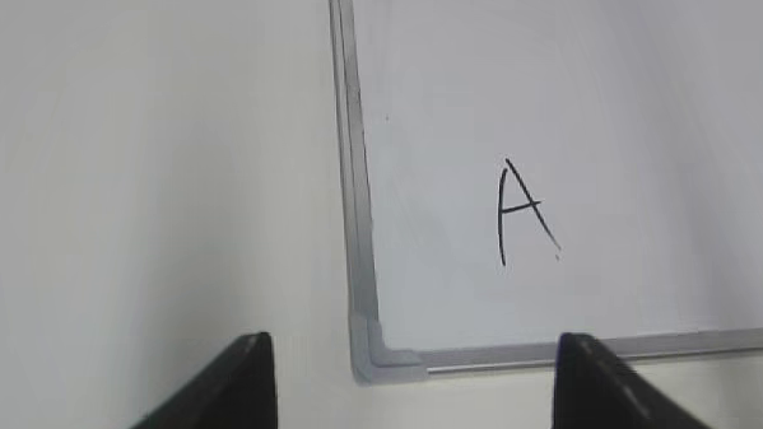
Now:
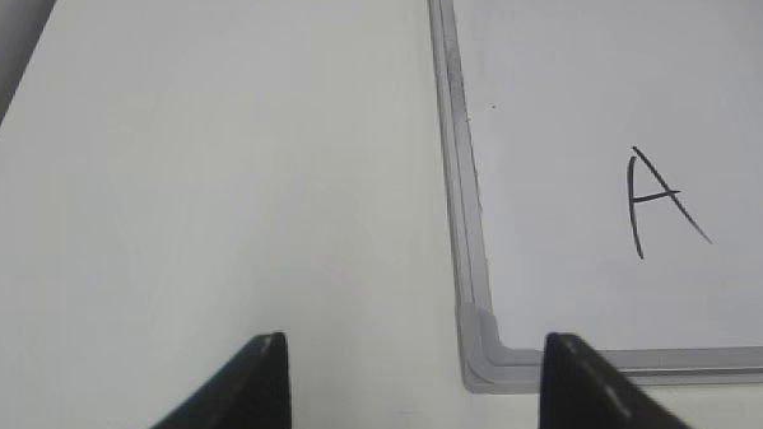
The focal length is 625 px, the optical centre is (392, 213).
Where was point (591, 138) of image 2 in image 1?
[471, 150]
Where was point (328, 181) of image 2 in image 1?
[234, 194]
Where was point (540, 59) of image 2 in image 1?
[431, 66]
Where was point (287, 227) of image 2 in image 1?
[197, 241]
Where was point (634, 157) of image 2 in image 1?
[506, 169]
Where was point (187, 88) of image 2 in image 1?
[91, 93]
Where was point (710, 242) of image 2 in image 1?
[559, 250]
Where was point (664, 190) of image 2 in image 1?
[528, 201]
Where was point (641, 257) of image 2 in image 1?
[504, 265]
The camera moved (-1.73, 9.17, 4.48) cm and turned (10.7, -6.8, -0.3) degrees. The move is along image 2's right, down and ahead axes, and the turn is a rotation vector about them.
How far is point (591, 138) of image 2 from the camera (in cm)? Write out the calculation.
In image 1: (471, 150)
Lens distortion: small
Corrected for the turn = (471, 150) rotated by (-10.7, 6.8, 0.3) degrees = (548, 268)
Shift in y = 268 - 138 = 130 px
Pixels from centre = 268 - 213 = 55 px
Depth = (focal length × move down - pixels from centre × move ahead) / shift = (625 × 9.17 - 55 × 4.48) / 130 = (5731.25 - 246.4) / 130 = 5484.85 / 130 = 42.2 cm
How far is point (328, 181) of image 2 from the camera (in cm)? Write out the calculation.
In image 1: (234, 194)
Lens distortion: small
Corrected for the turn = (234, 194) rotated by (-10.7, 6.8, 0.3) degrees = (310, 310)
Shift in y = 310 - 181 = 129 px
Pixels from centre = 310 - 213 = 97 px
Depth = (focal length × move down - pixels from centre × move ahead) / shift = (625 × 9.17 - 97 × 4.48) / 129 = (5731.25 - 434.56) / 129 = 5296.69 / 129 = 41.1 cm
